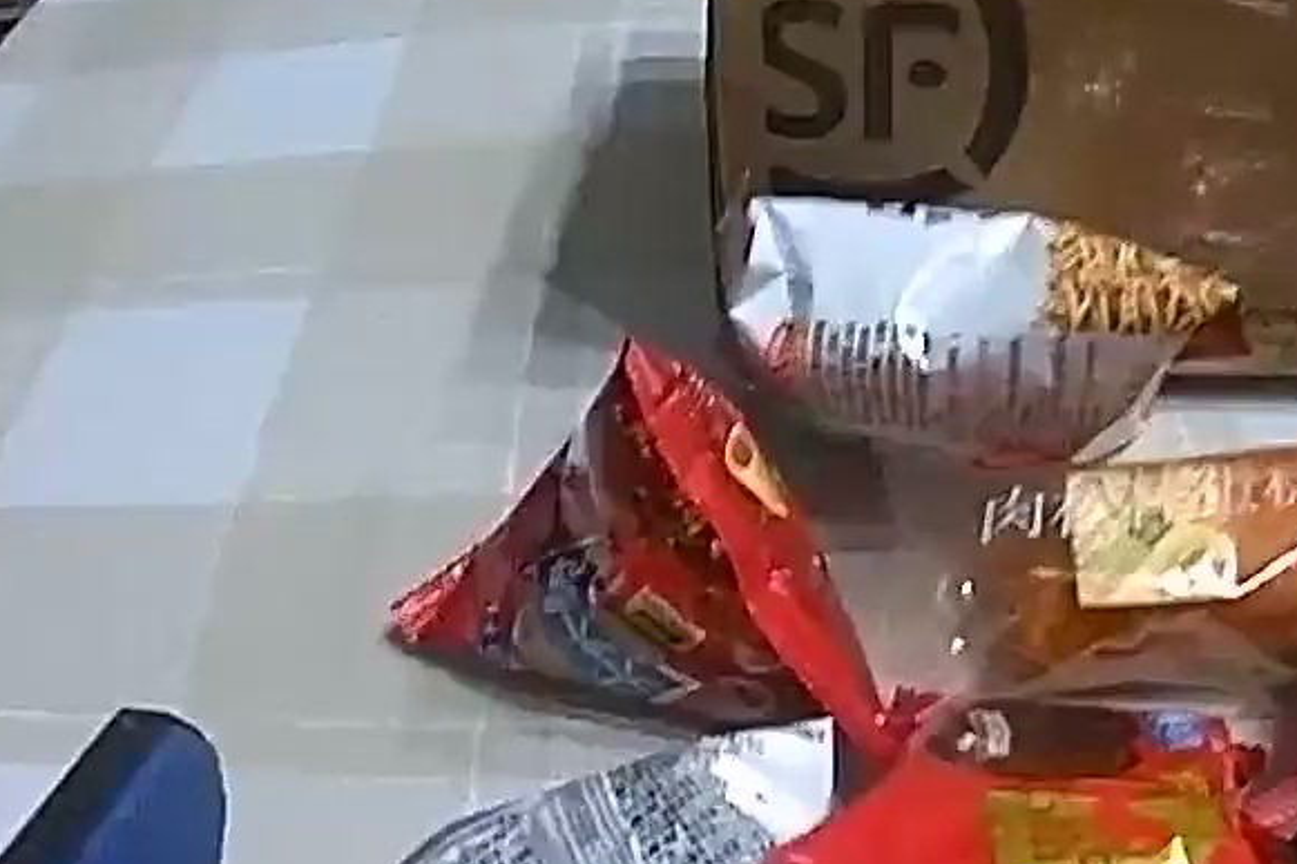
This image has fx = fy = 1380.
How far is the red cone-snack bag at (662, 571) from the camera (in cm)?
25.7
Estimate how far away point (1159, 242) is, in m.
0.297
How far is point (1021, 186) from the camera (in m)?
0.291
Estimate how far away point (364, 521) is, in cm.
29.1
